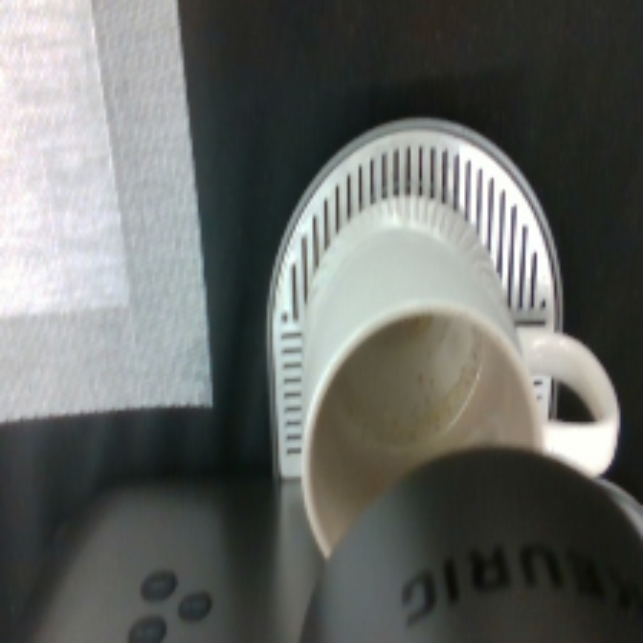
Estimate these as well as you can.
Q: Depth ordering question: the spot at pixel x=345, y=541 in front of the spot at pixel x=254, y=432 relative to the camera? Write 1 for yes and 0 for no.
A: 1
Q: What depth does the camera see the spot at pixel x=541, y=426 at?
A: About 27.7 cm.
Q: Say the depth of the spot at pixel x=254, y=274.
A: About 37.4 cm.
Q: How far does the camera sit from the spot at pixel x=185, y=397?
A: About 39.3 cm.
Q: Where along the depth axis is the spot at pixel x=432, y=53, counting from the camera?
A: About 34.5 cm.
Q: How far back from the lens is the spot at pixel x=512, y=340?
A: About 27.0 cm.
